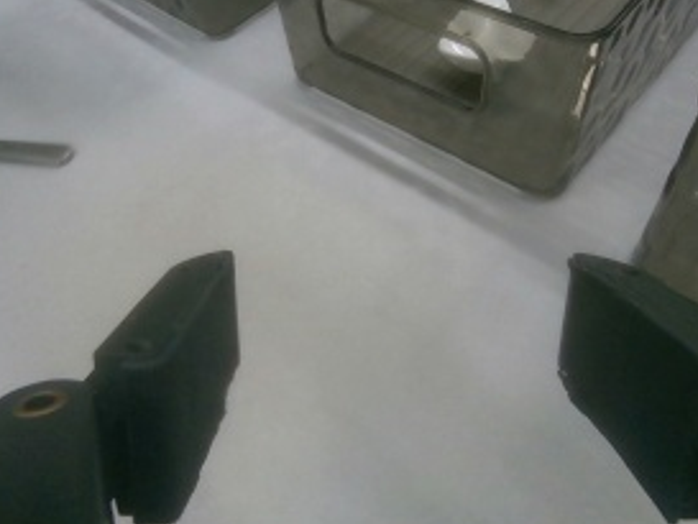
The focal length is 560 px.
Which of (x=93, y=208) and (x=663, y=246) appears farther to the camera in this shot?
(x=93, y=208)

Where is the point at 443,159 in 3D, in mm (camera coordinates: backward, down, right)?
(-246, -45, 42)

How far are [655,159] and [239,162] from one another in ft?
0.601

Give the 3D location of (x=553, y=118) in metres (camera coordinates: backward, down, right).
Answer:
(-0.192, -0.050, 0.071)

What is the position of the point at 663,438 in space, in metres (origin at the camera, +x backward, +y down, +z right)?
(-0.075, 0.024, 0.043)

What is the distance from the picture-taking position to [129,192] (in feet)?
0.847

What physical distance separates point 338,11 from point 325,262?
10.5 centimetres

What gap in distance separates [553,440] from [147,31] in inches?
12.28

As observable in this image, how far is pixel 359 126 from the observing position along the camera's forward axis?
26.4cm

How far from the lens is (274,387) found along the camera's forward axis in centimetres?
19.6

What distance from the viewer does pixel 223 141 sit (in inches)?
10.62

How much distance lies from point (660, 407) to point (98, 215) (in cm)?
23.9

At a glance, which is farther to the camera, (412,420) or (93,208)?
(93,208)

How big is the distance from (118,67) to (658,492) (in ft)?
1.077

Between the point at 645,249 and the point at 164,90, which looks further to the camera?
the point at 164,90

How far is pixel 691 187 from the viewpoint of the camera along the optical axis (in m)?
0.162

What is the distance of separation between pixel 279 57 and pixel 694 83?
0.676 ft

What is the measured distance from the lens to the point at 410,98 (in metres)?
0.234

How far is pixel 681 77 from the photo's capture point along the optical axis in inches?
10.13

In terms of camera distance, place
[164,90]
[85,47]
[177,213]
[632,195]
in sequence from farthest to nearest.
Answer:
[85,47] > [164,90] > [177,213] > [632,195]

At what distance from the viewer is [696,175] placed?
157 mm

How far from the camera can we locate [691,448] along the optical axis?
0.232 feet

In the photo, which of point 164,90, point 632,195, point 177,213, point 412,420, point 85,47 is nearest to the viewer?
point 412,420
